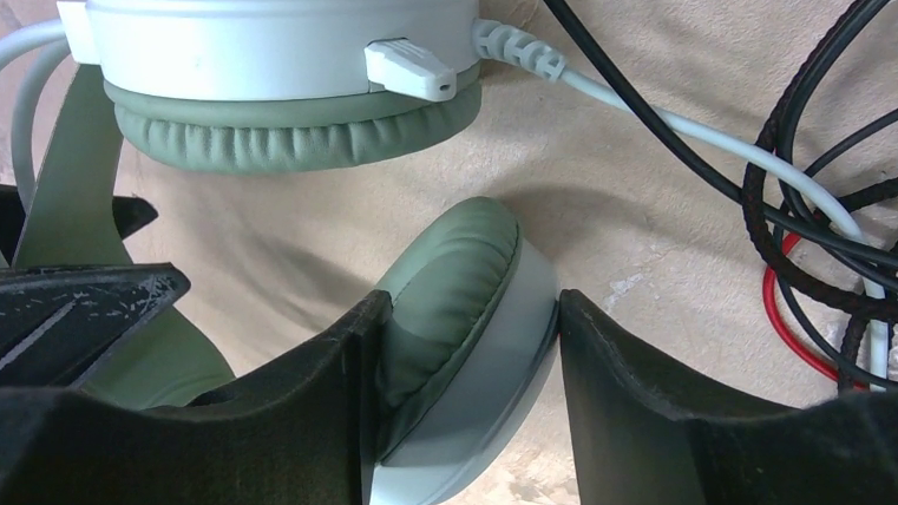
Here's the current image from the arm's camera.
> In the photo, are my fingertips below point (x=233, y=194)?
yes
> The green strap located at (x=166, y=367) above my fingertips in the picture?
no
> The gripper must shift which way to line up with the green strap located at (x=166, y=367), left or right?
left
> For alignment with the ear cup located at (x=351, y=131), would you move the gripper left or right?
left
